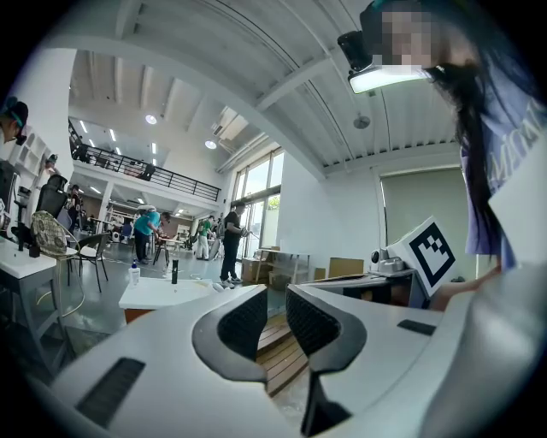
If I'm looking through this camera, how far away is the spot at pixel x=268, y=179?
Roughly 174 in
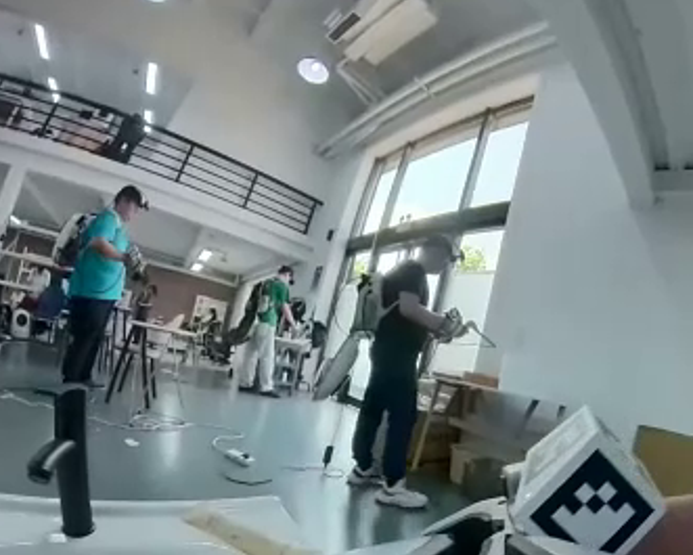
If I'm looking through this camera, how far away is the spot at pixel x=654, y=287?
Roughly 58 in
